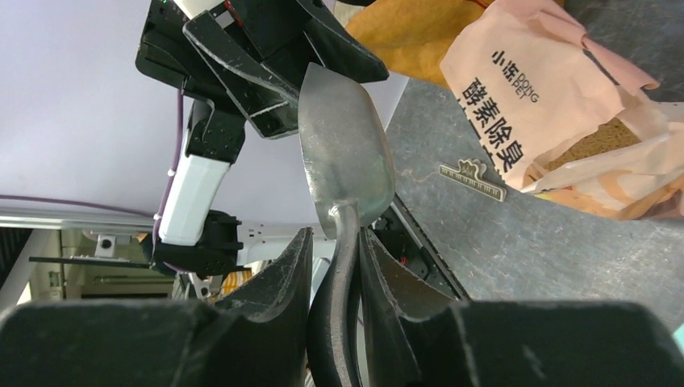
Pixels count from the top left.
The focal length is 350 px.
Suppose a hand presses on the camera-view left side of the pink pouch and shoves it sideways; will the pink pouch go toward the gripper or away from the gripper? Away from the gripper
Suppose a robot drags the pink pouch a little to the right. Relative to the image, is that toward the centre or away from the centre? Away from the centre
